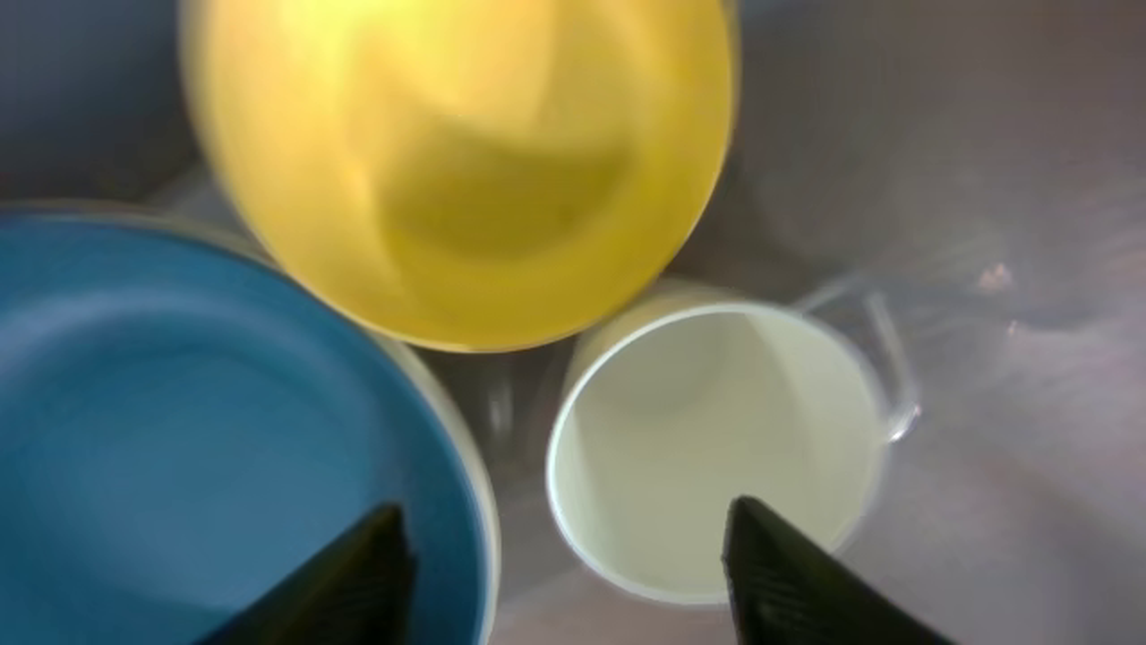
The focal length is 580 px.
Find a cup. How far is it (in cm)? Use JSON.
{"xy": [726, 405], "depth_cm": 21.4}
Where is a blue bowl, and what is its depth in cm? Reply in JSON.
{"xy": [217, 421], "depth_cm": 19.7}
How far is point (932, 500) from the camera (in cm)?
24.3
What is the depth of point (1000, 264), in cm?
21.4
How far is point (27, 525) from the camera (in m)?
0.197
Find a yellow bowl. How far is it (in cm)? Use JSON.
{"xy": [468, 146], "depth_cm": 18.3}
